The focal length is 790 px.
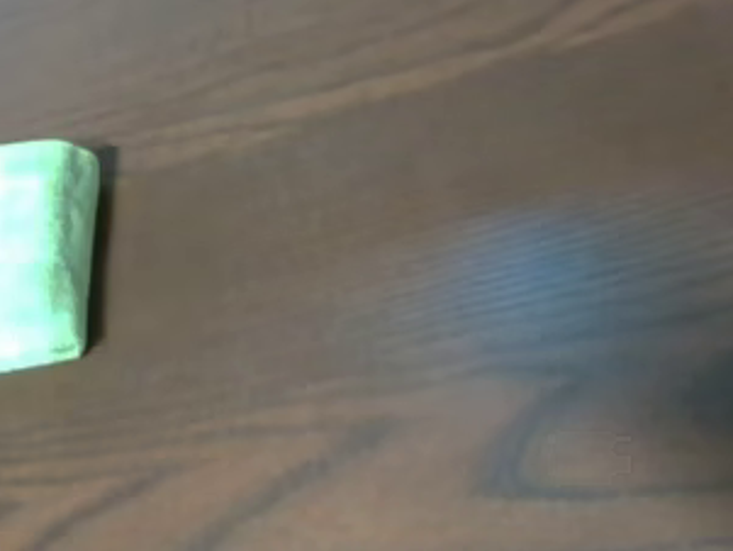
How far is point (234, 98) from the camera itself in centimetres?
47.1

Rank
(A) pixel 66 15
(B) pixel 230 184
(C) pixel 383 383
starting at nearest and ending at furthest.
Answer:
(C) pixel 383 383, (B) pixel 230 184, (A) pixel 66 15

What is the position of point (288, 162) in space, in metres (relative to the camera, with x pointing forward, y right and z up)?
(0.433, -0.042, 0.061)

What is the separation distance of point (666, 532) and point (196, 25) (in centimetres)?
40.6

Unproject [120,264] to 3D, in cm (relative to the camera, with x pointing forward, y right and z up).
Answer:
(43.7, -13.5, 0.6)

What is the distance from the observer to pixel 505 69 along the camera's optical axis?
1.367 feet

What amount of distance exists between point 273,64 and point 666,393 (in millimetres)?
293

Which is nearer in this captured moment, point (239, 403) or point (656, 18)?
point (239, 403)

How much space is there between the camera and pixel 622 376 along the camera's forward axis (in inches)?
12.64

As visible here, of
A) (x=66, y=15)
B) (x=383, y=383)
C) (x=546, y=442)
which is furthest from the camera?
(x=66, y=15)

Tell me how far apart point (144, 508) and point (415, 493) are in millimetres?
129

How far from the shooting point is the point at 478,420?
33.1 cm

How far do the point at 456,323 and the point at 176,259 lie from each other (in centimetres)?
16.1

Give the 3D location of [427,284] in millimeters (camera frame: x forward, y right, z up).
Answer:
(370, 29, -4)

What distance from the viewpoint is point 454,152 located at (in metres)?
0.402

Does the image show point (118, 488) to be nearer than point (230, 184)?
Yes

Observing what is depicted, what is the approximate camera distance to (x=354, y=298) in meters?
0.379

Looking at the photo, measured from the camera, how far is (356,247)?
39.3 cm

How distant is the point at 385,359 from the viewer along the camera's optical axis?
359 mm

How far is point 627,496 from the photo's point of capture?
29.8 centimetres

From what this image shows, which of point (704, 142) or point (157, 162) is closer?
point (704, 142)

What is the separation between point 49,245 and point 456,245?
0.210m

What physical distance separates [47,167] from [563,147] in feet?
0.903
